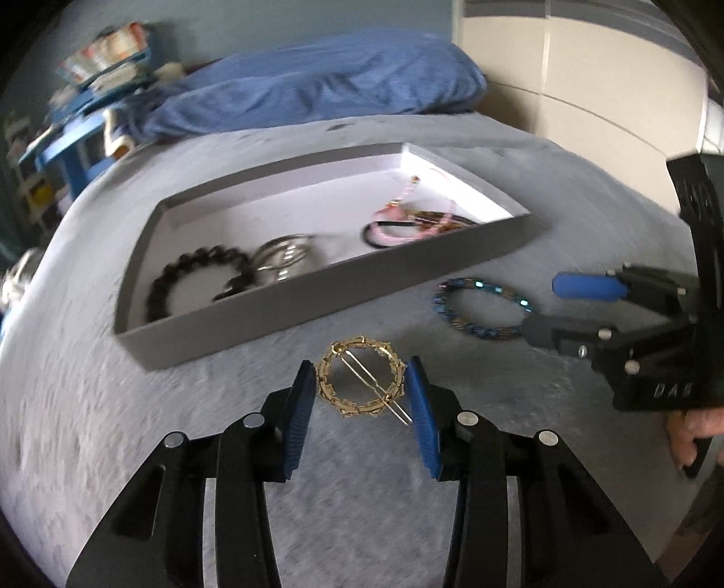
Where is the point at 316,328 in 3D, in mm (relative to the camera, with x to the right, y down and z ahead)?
(-25, 16, 153)

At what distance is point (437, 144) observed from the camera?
0.447 meters

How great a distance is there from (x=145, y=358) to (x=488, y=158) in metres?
0.526

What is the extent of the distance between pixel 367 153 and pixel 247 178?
137 mm

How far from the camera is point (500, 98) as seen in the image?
1.196 metres

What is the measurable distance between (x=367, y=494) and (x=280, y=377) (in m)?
0.070

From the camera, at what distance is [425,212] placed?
0.749 ft

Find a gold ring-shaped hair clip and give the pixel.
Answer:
(360,382)

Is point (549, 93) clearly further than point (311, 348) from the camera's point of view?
Yes

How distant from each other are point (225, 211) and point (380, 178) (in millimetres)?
172

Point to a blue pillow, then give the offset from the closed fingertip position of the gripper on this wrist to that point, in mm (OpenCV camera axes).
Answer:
(317,91), offset (-144, -710, 584)

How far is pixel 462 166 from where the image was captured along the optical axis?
1.174ft

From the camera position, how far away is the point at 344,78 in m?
0.742

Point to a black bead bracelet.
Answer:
[199, 281]

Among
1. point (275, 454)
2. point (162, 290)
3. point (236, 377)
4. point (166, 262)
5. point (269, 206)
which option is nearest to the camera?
point (275, 454)

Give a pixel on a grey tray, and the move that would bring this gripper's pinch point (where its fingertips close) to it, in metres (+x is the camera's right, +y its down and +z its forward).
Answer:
(290, 303), offset (-0.036, -0.032, 0.008)

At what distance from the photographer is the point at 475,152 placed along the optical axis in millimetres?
425

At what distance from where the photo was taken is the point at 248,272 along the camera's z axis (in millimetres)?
174

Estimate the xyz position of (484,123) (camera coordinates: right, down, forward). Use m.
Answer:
(0.393, -0.561, 0.699)

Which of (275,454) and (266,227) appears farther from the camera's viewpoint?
(266,227)

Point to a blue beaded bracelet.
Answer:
(482, 309)

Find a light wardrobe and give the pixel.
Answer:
(588, 68)

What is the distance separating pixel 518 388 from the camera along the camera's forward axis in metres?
0.121
